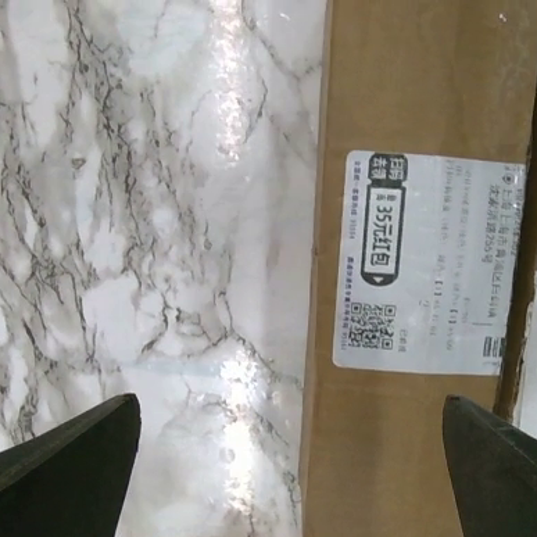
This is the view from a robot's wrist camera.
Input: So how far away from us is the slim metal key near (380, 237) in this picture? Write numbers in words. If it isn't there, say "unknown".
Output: unknown
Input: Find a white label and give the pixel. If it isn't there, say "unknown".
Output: (430, 261)
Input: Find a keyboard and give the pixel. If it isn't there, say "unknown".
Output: unknown
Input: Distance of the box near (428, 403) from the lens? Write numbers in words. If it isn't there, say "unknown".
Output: twenty centimetres
